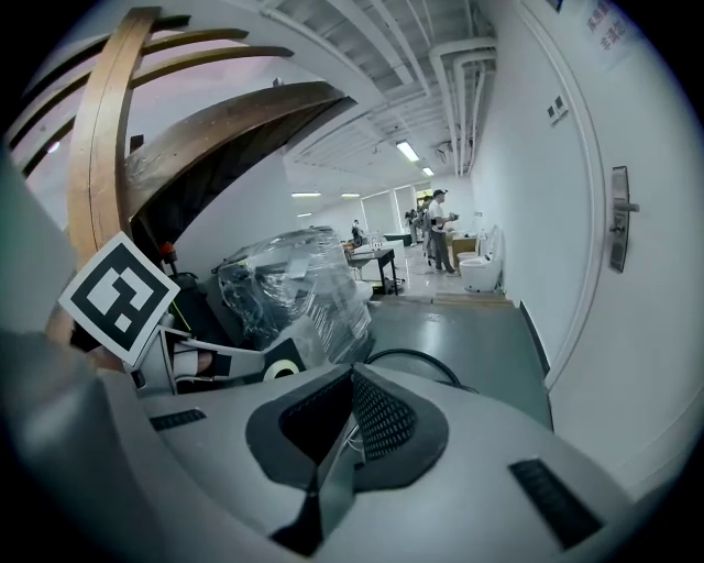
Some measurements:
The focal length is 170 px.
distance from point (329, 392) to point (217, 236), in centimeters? 199
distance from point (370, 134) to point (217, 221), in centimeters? 247
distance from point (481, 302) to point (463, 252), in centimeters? 193
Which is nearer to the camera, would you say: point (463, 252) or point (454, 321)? point (454, 321)
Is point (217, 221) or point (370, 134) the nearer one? point (217, 221)
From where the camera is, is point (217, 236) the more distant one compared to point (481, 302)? No
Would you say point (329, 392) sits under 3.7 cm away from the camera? No
